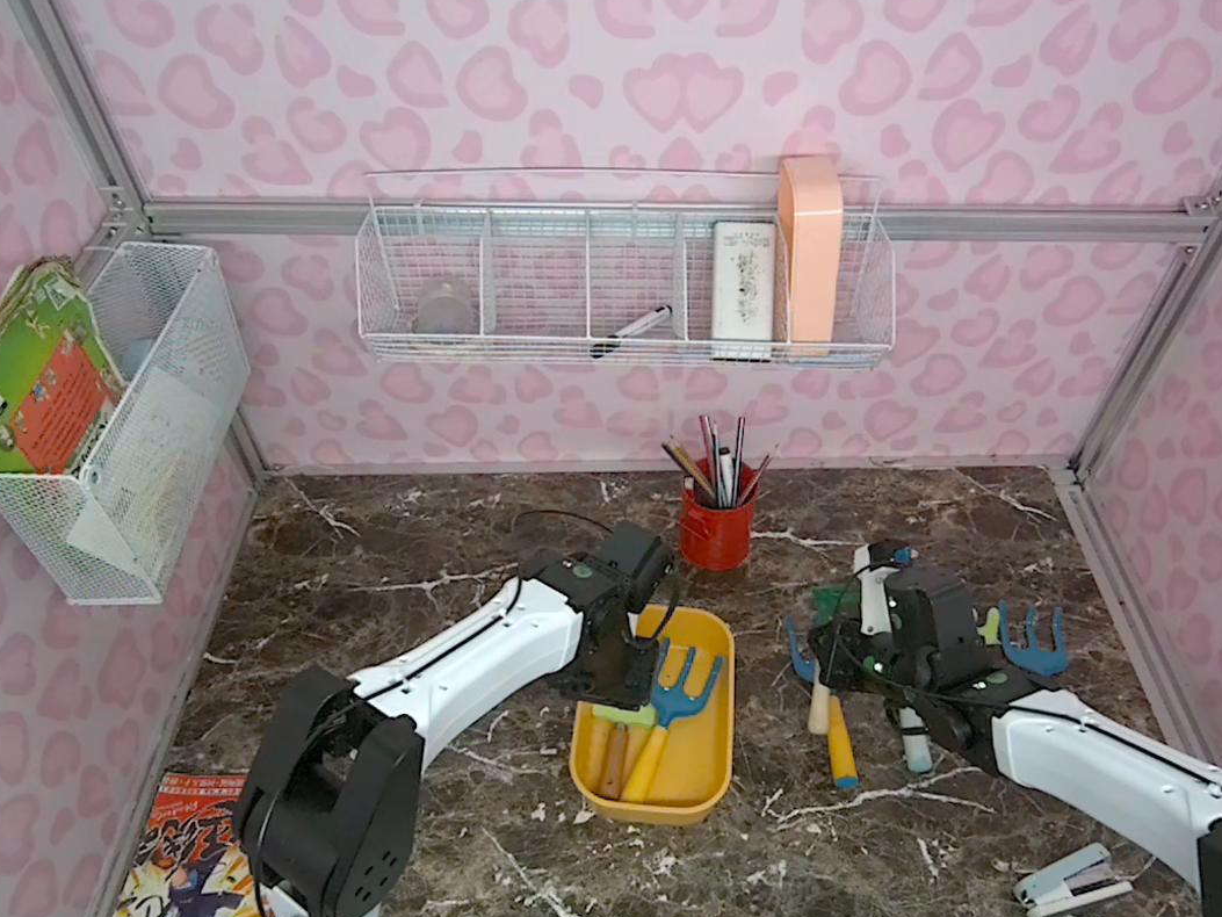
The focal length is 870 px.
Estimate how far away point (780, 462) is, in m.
1.261
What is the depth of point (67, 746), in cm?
88.2
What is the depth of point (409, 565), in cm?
113.4
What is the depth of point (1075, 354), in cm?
113.6
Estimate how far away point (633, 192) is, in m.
0.969
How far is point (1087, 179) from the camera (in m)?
0.956
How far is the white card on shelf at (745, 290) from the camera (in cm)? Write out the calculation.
True size: about 15.1 cm
Edges: (745, 223), (745, 358)
Size in the image = 358 - 223 = 135 px
Depth = focal length * true size / size in the image = 870 * 15.1 / 135 = 97.3 cm
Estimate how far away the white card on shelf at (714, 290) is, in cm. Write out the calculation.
True size: about 14.5 cm
Edges: (714, 356), (715, 223)
Size in the image = sqrt((715 - 714)^2 + (356 - 223)^2) = 133 px
Depth = focal length * true size / size in the image = 870 * 14.5 / 133 = 94.8 cm
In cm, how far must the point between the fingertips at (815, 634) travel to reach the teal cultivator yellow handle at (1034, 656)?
31.7
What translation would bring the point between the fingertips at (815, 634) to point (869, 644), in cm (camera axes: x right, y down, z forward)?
2.6, -0.2, -11.1
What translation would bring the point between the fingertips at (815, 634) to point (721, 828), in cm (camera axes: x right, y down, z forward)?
-10.0, 20.1, -0.9
